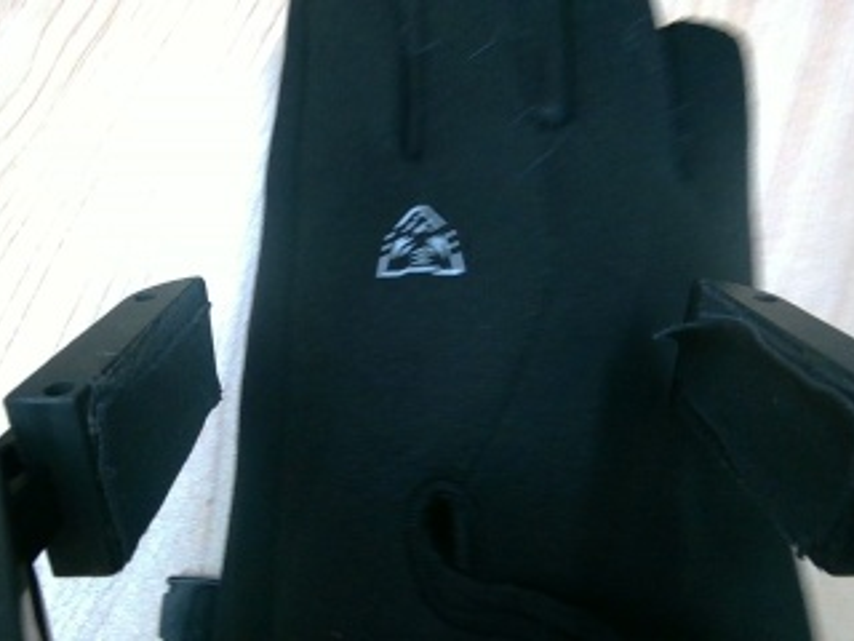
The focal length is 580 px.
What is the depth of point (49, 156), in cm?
14.4
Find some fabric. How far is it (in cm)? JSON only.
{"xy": [481, 498], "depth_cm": 9.7}
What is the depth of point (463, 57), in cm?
13.2
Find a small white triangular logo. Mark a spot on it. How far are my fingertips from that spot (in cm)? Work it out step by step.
Where the fingertips would meet: pixel (457, 331), depth ≈ 11.2 cm
Small white triangular logo: pixel (420, 244), depth ≈ 11.4 cm
Forward = object depth − fingertip depth = 11.4 − 11.2 = 0.2 cm
Right of the fingertips ≈ -0.7 cm
Down from the fingertips ≈ -1.7 cm
Total distance = √(forward² + right² + down²) = √(0.2² + (-0.7)² + (-1.7)²) = 1.8 cm
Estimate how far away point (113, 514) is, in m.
0.071
